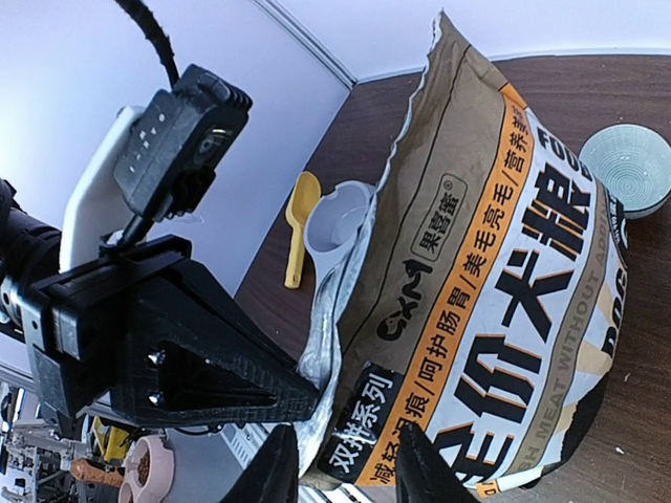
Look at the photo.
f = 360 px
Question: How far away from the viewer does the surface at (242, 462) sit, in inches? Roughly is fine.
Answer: It's about 20in away.

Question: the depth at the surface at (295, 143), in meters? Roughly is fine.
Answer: About 0.83m.

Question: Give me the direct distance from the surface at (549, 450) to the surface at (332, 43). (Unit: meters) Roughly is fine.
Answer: About 0.89m, straight-line.

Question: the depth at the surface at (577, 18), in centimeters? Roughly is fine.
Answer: Approximately 39cm.

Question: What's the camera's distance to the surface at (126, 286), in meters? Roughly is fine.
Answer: The surface at (126, 286) sits about 0.11m away.

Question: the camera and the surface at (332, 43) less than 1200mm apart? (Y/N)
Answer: Y

